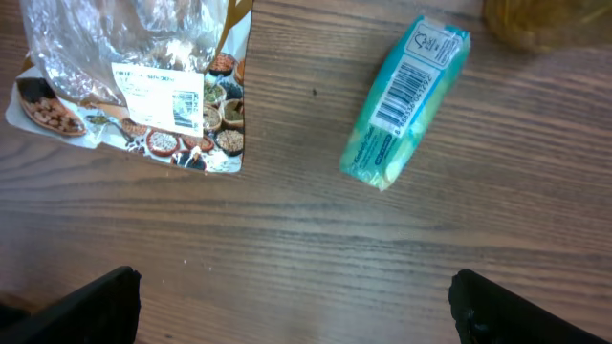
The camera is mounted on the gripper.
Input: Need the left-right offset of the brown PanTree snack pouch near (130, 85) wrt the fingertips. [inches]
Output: 4.0 in to the left
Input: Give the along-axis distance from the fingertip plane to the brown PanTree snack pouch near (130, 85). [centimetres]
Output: 11.3 cm
